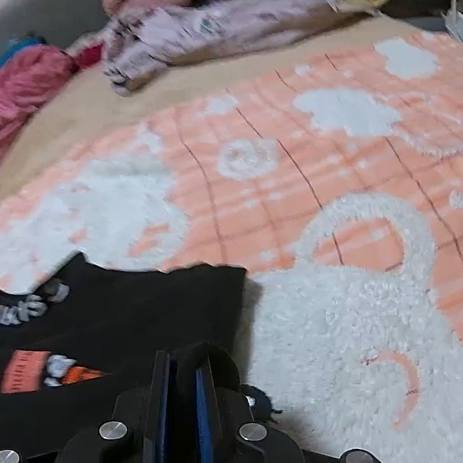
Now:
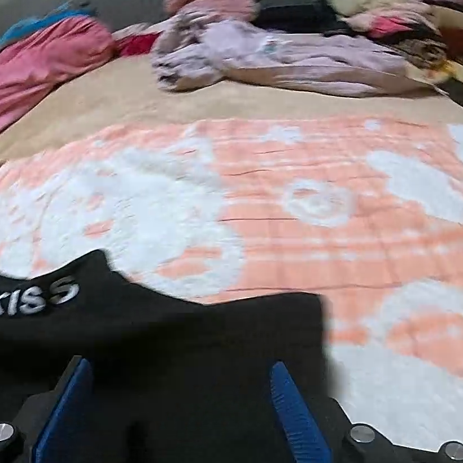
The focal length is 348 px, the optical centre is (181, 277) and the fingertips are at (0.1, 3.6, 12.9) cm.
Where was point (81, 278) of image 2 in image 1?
[68, 278]
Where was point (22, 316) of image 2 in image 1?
[33, 319]
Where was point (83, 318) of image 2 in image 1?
[71, 306]
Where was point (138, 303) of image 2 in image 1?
[106, 284]
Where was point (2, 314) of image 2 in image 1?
[18, 321]
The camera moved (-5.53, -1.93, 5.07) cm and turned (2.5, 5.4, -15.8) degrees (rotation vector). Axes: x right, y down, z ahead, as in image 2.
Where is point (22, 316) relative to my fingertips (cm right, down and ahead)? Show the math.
Match in image 1: (33, 319)
Lens distortion: too large to triangulate
Depth by eye ≈ 21.8 cm
Right of the camera ≈ -10.9 cm
Down from the camera ≈ 2.7 cm
From the fingertips = (right, down, depth) − fingertips = (-10.9, 2.7, 21.8) − (0.1, 3.6, 12.9) = (-11.0, -0.9, 8.9) cm
Between the fingers? no
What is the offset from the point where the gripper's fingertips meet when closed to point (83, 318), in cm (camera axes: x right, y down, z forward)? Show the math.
Match in image 1: (71, 306)
Lens distortion: small
Corrected for the turn = (71, 306) rotated by (-2.5, -5.4, 15.8) degrees = (28, 286)
Disparity in x = 28 − 83 = -55 px
Pixels from centre = 28 − 181 = -153 px
Depth = (focal length × move right − pixels from centre × move ahead) ÷ disparity = (348 × (-5.53) − (-153) × 5.07) ÷ (-55) = (-1924.44 − (-775.71)) ÷ (-55) = -1148.73 ÷ (-55) = 20.9 cm
Right of the camera ≈ -6.1 cm
Down from the camera ≈ 2.6 cm
From the fingertips = (right, down, depth) − fingertips = (-6.1, 2.6, 20.9) − (0.1, 3.6, 12.9) = (-6.2, -1.0, 8.0) cm
Between the fingers? no
